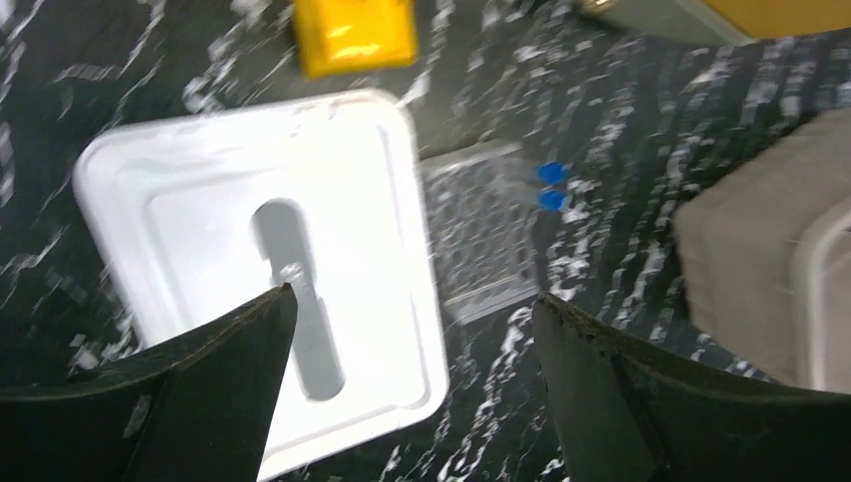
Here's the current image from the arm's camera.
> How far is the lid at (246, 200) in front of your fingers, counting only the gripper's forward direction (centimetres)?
Something like 12.8 centimetres.
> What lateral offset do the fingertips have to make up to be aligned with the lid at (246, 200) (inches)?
Estimate: 4.5 inches left.
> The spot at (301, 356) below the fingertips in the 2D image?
Yes.
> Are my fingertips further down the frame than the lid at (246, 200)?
Yes.
